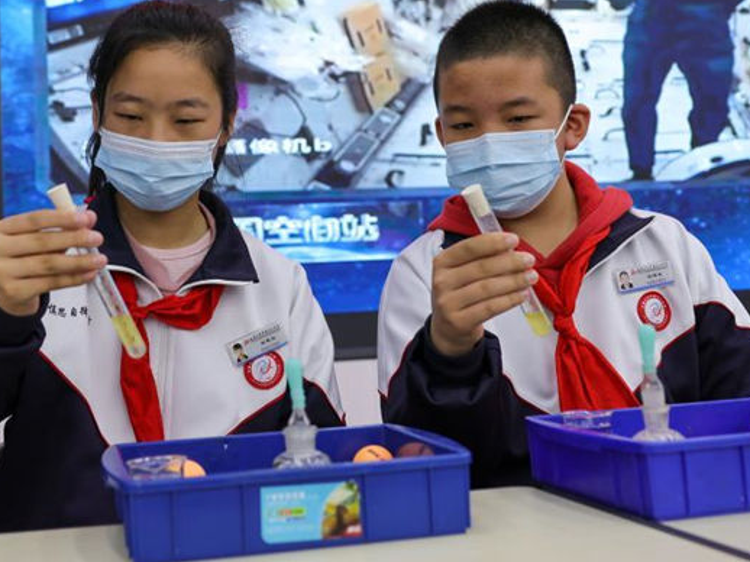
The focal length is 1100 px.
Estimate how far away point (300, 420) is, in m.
1.00
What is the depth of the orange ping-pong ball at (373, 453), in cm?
103.7
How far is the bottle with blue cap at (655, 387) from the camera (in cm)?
106.8
